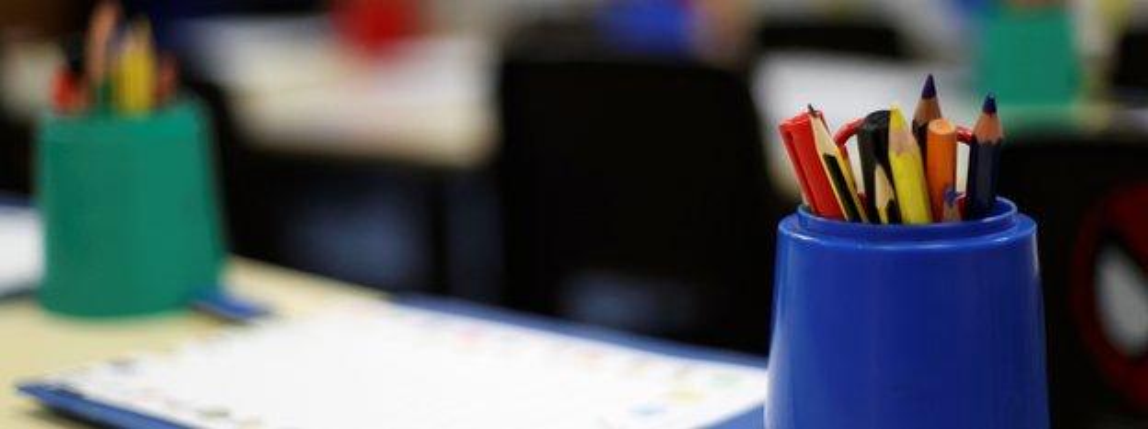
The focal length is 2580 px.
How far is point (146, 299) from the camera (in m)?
1.23
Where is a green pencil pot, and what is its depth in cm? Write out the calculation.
Position in the image: (127, 210)
Edge pixels: (116, 315), (137, 116)
Size in the image = sqrt((137 - 116)**2 + (315 - 116)**2) = 200 px
Real size ~ 9.5 cm
Depth = focal length * real size / size in the image = 2580 * 9.5 / 200 = 122.5 cm
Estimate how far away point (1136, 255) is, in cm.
120.2
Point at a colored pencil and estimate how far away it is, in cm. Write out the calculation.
Position in the image: (983, 161)
Edge pixels: (977, 218), (992, 94)
Size in the image = sqrt((992 - 977)**2 + (218 - 94)**2) = 125 px
Real size ~ 4.3 cm
Depth = focal length * real size / size in the image = 2580 * 4.3 / 125 = 88.8 cm
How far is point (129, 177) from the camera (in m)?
1.23
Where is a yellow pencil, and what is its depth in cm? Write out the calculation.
Position in the image: (907, 170)
Edge pixels: (893, 105), (918, 221)
Size in the image = sqrt((918 - 893)**2 + (221 - 105)**2) = 119 px
Real size ~ 4.1 cm
Depth = focal length * real size / size in the image = 2580 * 4.1 / 119 = 88.9 cm
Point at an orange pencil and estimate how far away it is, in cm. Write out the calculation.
Position in the image: (941, 168)
Edge pixels: (941, 118), (942, 220)
Size in the image = sqrt((942 - 941)**2 + (220 - 118)**2) = 102 px
Real size ~ 3.5 cm
Depth = focal length * real size / size in the image = 2580 * 3.5 / 102 = 88.5 cm
